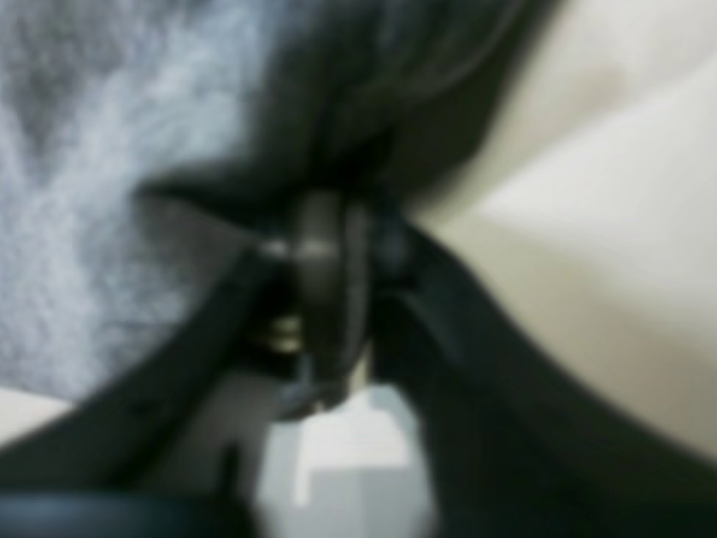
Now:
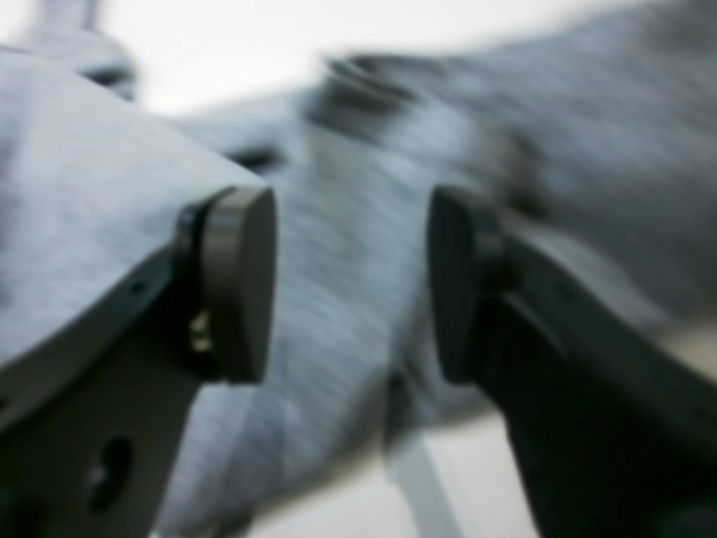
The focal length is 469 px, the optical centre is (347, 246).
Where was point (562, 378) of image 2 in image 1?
on the gripper
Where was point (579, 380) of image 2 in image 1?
on the gripper
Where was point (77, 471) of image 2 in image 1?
on the gripper
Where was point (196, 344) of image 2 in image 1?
on the gripper
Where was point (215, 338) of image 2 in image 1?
on the gripper
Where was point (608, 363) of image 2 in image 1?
on the gripper
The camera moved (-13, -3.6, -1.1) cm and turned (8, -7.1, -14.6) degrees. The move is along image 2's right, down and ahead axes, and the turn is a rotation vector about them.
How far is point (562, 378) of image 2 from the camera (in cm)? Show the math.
Match in image 1: it moves with the camera, so can't triangulate
Depth ≈ 6.7 cm
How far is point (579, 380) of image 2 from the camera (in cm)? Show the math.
Match in image 1: it moves with the camera, so can't triangulate
Depth ≈ 6.3 cm
